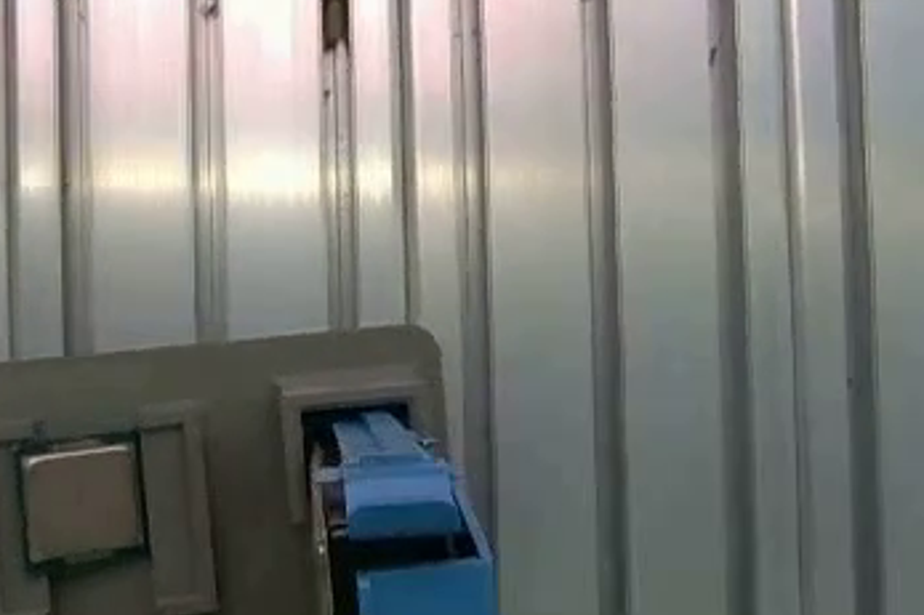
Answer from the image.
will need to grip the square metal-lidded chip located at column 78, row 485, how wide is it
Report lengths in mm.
~31 mm

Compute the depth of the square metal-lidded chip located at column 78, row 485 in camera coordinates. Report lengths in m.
~0.297 m

